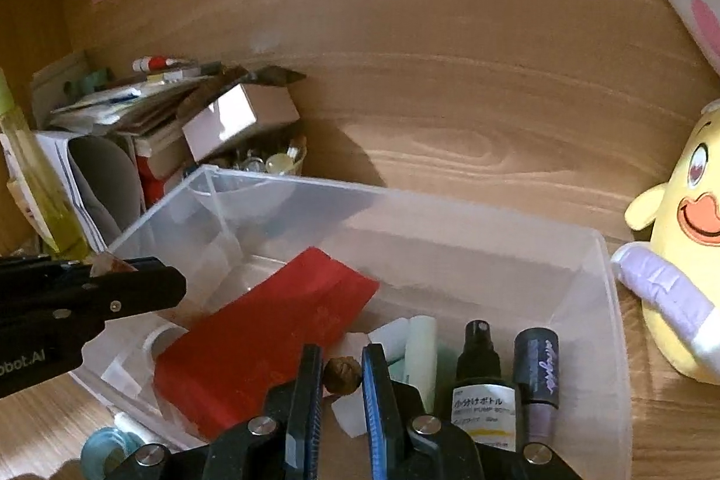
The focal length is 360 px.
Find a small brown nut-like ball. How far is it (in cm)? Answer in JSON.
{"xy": [343, 375], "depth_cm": 12.0}
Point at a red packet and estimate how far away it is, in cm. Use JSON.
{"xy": [263, 341], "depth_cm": 17.0}
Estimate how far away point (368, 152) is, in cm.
30.6
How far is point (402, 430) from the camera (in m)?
0.079
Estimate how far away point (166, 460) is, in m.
0.065
